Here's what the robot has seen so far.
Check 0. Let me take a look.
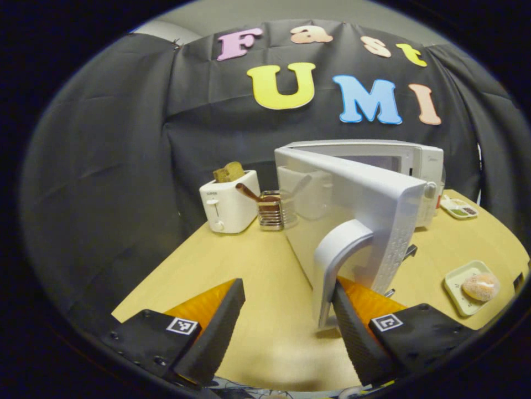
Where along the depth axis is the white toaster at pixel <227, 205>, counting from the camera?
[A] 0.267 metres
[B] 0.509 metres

B

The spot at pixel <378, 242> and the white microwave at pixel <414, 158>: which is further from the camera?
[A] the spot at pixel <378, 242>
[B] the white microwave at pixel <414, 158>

B

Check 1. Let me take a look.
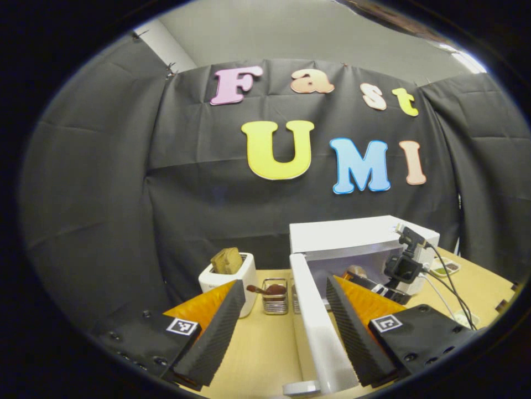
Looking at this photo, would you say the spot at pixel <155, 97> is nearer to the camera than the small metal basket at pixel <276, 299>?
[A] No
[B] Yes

A

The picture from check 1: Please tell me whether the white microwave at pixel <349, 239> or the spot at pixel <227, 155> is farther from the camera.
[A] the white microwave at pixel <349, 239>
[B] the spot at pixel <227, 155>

B

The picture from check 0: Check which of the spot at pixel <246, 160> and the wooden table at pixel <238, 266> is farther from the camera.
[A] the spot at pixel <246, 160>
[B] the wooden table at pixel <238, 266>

A

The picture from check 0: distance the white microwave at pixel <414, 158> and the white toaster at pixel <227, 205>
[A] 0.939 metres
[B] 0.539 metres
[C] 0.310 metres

B

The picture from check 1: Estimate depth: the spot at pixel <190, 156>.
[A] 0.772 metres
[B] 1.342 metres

A

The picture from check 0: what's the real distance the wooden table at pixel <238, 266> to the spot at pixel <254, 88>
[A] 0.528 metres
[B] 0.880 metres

B

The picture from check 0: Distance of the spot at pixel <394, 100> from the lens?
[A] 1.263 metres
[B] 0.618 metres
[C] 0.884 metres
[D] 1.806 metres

B

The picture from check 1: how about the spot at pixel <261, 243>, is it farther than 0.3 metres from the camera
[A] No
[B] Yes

B

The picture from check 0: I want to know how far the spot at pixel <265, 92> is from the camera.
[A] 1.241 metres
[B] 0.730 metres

B

